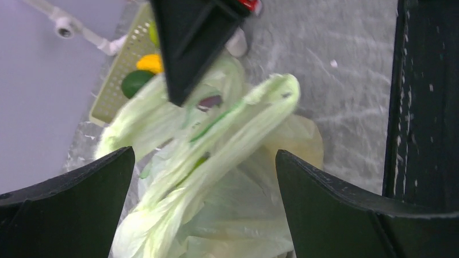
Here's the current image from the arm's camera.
How far in front of the end effector tip, along its axis, is the bag located at column 224, row 204 in cm?
2.3 cm

Is the bag located at column 224, row 204 leftward or rightward of the gripper?
right

